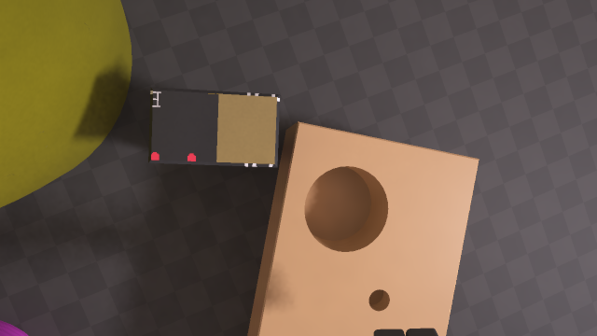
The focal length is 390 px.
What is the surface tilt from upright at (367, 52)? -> About 90 degrees
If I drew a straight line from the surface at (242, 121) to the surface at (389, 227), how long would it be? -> About 2.6 inches
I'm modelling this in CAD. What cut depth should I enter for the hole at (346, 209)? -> About 0.7 inches
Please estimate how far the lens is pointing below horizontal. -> About 82 degrees
